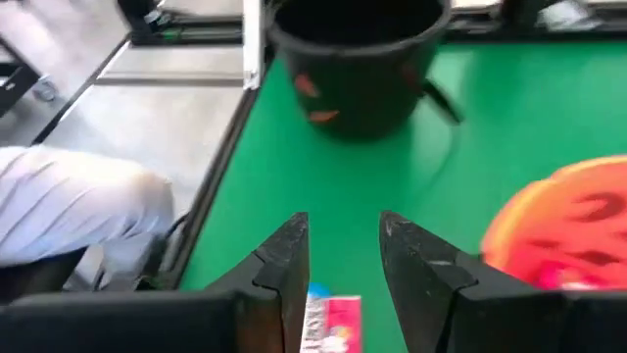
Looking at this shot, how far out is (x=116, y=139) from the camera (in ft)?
5.514

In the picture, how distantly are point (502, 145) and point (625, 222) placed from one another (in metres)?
0.156

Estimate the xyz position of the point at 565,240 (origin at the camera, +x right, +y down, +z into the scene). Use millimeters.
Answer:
(182, 47, 225)

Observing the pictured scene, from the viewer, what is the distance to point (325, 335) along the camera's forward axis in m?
0.244

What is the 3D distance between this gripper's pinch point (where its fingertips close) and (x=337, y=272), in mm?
192

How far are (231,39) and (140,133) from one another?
1.382 metres

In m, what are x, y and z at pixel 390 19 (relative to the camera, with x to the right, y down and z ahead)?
(0.092, -0.182, 0.370)

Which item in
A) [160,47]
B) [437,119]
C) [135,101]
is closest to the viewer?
[437,119]

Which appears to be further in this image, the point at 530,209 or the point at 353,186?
the point at 353,186

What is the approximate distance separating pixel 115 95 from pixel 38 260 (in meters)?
1.580

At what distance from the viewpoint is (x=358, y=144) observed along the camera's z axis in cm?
37.0

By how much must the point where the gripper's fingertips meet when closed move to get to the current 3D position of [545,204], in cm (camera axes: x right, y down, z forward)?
(12.6, -0.1, 7.5)

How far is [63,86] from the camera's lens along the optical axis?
205.0 cm

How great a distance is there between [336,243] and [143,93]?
77.21 inches

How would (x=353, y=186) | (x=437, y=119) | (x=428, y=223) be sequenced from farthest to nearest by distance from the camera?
(x=437, y=119) → (x=353, y=186) → (x=428, y=223)

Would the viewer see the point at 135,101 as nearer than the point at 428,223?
No

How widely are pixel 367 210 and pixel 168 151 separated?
1.475 metres

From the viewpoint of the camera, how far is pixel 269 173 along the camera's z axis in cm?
36.4

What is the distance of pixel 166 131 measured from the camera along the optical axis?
165.9cm

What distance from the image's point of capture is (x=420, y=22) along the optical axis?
34.0 cm

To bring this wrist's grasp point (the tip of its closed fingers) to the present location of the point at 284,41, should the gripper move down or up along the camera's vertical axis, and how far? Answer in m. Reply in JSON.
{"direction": "up", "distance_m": 0.133}

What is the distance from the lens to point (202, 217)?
340mm

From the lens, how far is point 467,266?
6.9cm

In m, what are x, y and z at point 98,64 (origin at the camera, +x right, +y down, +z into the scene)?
(-1.455, -0.756, 2.152)

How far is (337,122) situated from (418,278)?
10.68 inches

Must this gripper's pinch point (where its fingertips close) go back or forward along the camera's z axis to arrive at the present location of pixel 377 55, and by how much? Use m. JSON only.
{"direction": "forward", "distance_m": 0.143}

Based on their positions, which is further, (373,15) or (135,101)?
(135,101)
